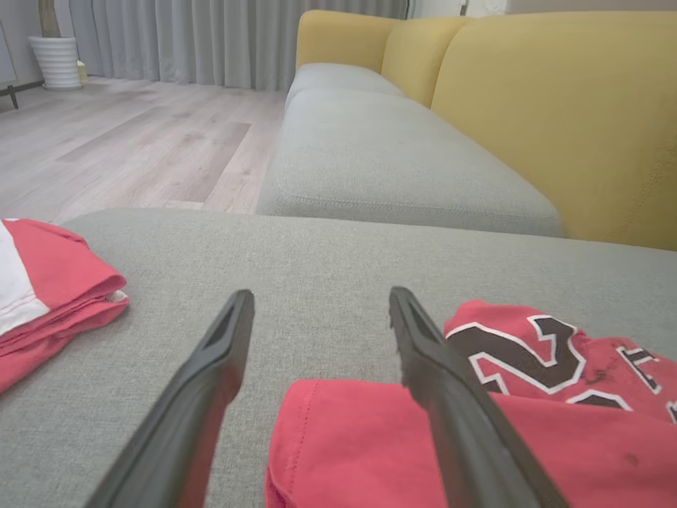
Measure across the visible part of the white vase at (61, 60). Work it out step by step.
Actual size ≈ 28.0 cm
Endpoints: (39, 64), (77, 59)
Apparent size = √((77 − 39)² + (64 − 59)²) = 38 px
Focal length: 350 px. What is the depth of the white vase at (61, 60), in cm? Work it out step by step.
Distance = focal length × actual size ÷ apparent size = 350 × 28.0 ÷ 38 = 257.9 cm
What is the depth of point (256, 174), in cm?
153.6
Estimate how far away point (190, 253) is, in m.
0.335
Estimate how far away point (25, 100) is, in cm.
231.1
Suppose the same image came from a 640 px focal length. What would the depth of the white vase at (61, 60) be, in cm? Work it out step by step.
Distance = focal length × actual size ÷ apparent size = 640 × 28.0 ÷ 38 = 471.6 cm
